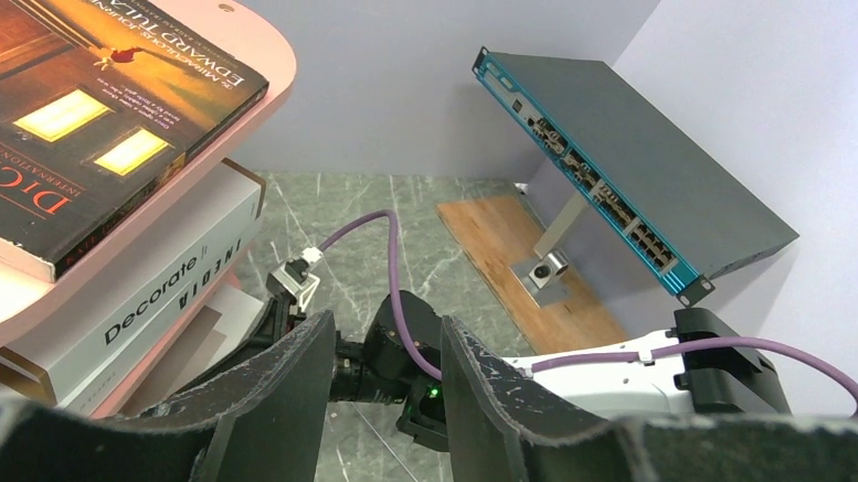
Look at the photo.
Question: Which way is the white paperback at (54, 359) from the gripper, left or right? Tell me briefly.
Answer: Left, judging by the image.

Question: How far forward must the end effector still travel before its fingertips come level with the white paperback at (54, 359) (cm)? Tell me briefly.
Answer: Around 4.0 centimetres forward.

